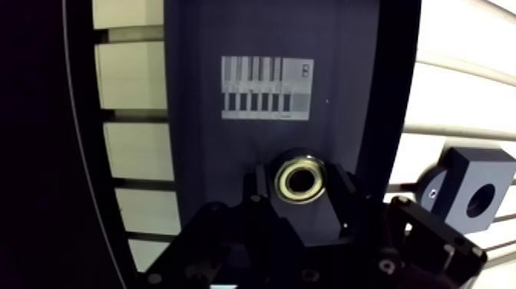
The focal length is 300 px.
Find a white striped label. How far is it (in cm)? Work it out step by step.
Location: (267, 88)
Endpoints: (221, 87), (310, 88)
Apparent size = √((310 − 221)² + (88 − 87)²) = 89 px
Physical size ≈ 5.0 cm
Distance from the camera = focal length × physical size / apparent size = 300 × 5.0 / 89 = 16.9 cm
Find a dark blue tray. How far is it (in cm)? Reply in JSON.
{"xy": [200, 115], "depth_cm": 16.4}
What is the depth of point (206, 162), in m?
0.178
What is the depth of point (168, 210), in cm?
20.3
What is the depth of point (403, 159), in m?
0.191
